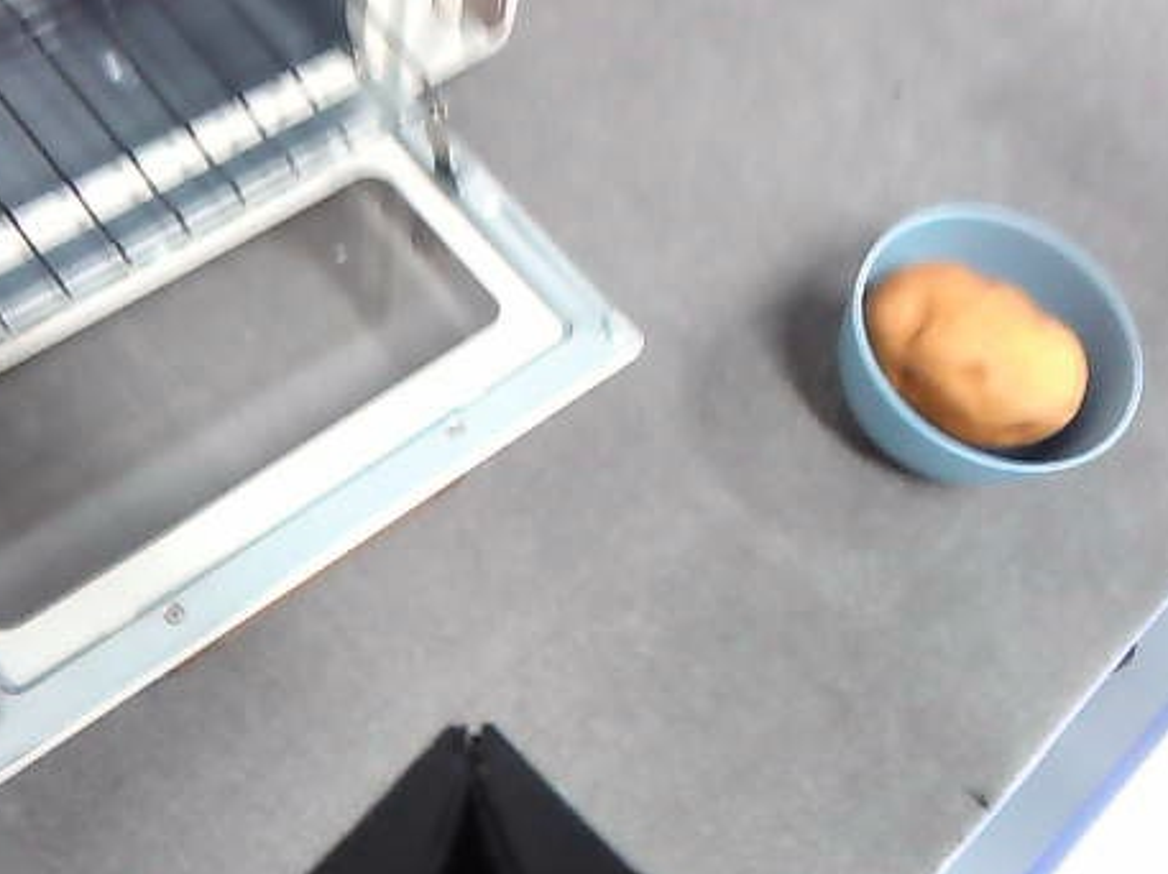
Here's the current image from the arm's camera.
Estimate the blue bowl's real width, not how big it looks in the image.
Around 12.0 centimeters

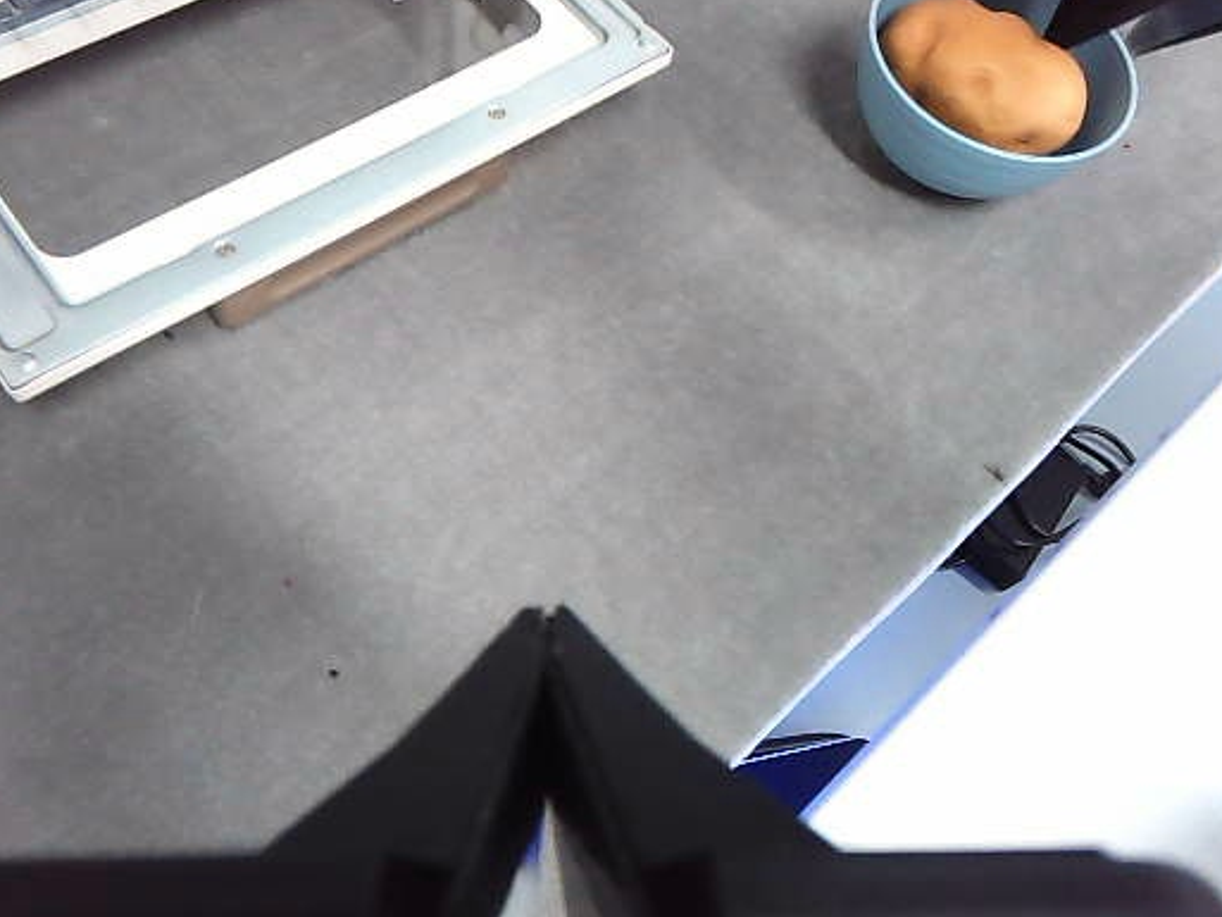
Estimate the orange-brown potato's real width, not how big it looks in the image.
Around 5.6 centimeters

